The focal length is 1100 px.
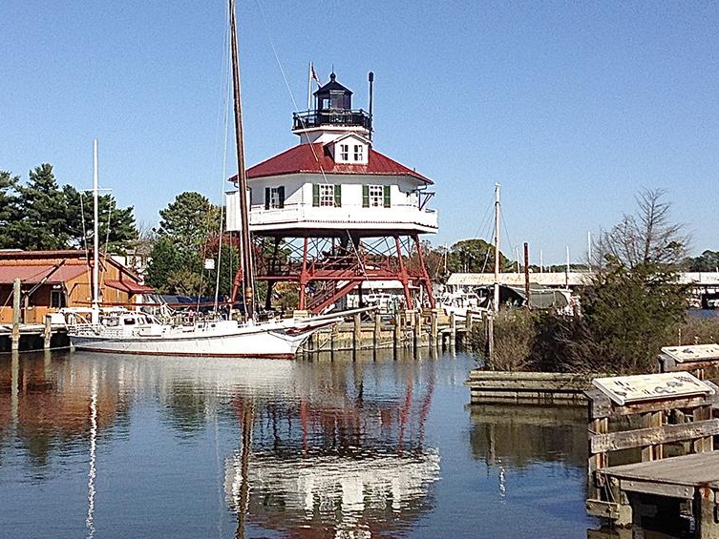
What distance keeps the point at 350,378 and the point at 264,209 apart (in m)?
18.2

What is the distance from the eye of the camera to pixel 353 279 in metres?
56.2

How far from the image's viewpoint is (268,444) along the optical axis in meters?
22.9

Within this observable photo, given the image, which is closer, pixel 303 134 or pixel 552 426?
pixel 552 426

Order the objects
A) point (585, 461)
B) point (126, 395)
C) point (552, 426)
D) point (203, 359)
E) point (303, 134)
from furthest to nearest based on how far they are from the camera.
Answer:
1. point (303, 134)
2. point (203, 359)
3. point (126, 395)
4. point (552, 426)
5. point (585, 461)

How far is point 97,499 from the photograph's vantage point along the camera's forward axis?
17041 mm

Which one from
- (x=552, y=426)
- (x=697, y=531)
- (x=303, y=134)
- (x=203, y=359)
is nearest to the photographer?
(x=697, y=531)

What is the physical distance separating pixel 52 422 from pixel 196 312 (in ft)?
106

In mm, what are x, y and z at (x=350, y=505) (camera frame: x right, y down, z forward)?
(-129, 3525, 16475)

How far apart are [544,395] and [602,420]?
13.2m

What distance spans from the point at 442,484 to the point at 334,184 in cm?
3831

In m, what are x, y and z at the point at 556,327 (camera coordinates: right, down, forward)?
(5.10, 1.51, 28.71)

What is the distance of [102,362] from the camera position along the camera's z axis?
46.6 metres

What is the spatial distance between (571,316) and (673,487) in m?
16.3

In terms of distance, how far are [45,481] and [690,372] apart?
11.6 meters

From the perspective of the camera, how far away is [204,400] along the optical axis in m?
31.6

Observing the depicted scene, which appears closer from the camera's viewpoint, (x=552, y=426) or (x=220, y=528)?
(x=220, y=528)

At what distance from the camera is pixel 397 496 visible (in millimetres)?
17116

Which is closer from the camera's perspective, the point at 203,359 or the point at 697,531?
the point at 697,531

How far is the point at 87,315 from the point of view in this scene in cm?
5722

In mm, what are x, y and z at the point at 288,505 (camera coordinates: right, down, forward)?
(-1062, 3542, 16531)

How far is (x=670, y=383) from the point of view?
1529cm

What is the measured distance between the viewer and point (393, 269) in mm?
57901
